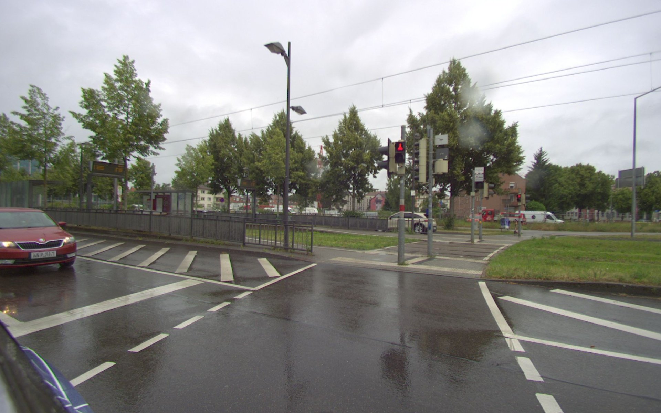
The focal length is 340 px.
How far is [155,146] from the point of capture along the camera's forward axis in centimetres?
1728

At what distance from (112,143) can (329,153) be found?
21.5 metres

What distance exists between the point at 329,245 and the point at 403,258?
13.6ft

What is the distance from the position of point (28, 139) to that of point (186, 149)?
12190 mm

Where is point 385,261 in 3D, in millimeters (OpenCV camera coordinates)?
(1654, 1512, 9542)

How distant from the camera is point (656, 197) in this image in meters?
71.3

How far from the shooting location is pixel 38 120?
2126 centimetres

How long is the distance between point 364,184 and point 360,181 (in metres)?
0.86

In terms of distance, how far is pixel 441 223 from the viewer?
880 inches

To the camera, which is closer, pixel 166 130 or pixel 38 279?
pixel 38 279

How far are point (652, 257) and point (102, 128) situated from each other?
912 inches

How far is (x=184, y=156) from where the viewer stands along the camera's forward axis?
106 ft

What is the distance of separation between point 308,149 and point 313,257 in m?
35.0

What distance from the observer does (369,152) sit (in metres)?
35.0

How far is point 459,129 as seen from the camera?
2849 cm

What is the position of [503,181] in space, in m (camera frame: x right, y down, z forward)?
(16.30, -2.10, 31.44)

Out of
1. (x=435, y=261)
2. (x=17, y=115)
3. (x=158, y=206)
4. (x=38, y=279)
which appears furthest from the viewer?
(x=158, y=206)

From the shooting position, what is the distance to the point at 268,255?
9991 millimetres

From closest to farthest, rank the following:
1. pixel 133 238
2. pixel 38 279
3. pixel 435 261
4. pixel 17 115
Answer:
pixel 38 279, pixel 435 261, pixel 133 238, pixel 17 115

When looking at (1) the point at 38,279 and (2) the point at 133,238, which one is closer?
(1) the point at 38,279

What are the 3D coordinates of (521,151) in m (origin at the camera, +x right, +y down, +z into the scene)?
(16.85, -4.51, 29.45)

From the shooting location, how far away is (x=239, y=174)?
4554cm

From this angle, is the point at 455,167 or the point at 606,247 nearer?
the point at 606,247
